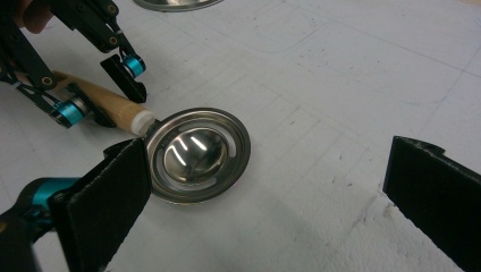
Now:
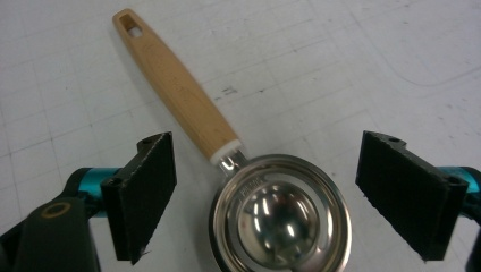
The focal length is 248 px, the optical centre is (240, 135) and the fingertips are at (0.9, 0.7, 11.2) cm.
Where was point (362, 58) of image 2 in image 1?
[234, 50]
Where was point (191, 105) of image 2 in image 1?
[109, 100]
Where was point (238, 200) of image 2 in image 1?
[161, 150]
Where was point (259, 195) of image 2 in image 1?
[176, 142]
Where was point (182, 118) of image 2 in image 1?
[103, 110]
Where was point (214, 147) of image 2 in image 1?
[131, 118]
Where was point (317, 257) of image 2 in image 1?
[230, 163]
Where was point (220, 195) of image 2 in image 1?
[147, 151]
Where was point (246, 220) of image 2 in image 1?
[171, 160]
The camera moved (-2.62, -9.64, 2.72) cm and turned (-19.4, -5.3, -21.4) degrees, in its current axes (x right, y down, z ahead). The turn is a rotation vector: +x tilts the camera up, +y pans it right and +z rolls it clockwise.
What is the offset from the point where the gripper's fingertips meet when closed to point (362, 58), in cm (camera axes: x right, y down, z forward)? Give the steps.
Same point in image 1: (234, 50)
Lens distortion: small
Without the rotation = (234, 50) rotated by (19.4, 5.3, 21.4) degrees = (314, -51)
Parallax in y = -51 − 58 = -109 px
Pixels from centre = -51 − 135 = -186 px
Depth = (focal length × move down − pixels from centre × move ahead) / parallax = (248 × (-9.64) − (-186) × 2.72) / (-109) = (-2390.72 − (-505.92)) / (-109) = -1884.8 / (-109) = 17.3 cm
Right of the camera ≈ 8.7 cm
Down from the camera ≈ -5.4 cm
From the fingertips = (right, down, depth) − fingertips = (8.7, -5.4, 17.3) − (0.9, 0.7, 11.2) = (7.8, -6.1, 6.1) cm
Would closing now pinch that exact spot? no
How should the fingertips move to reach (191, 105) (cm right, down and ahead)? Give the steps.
Same point in image 1: (109, 100)
Lens distortion: small
Without the rotation = (109, 100) rotated by (19.4, 5.3, 21.4) degrees = (160, -37)
Parallax in y = -37 − 105 = -142 px
Pixels from centre = -37 − 135 = -172 px
Depth = (focal length × move down − pixels from centre × move ahead) / parallax = (248 × (-9.64) − (-172) × 2.72) / (-142) = (-2390.72 − (-467.84)) / (-142) = -1922.88 / (-142) = 13.5 cm
Right of the camera = (x − centre x) × depth / focal length = (191 − 240) × 13.5 / 248 = -2.7 cm
Down from the camera = (y − centre y) × depth / focal length = (105 − 135) × 13.5 / 248 = -1.6 cm
From the fingertips = (right, down, depth) − fingertips = (-2.7, -1.6, 13.5) − (0.9, 0.7, 11.2) = (-3.6, -2.3, 2.3) cm
Would closing now pinch that exact spot? no
